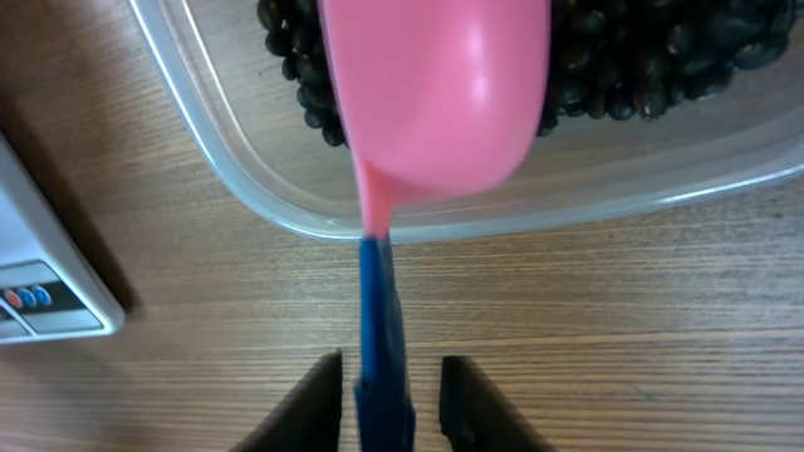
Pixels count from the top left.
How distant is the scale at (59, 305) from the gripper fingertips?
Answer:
Estimated at 26 centimeters.
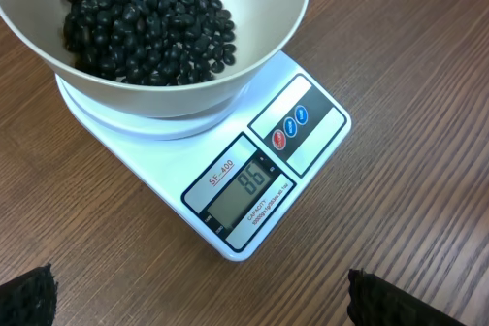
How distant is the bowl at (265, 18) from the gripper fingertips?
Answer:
Estimated at 18 centimeters.
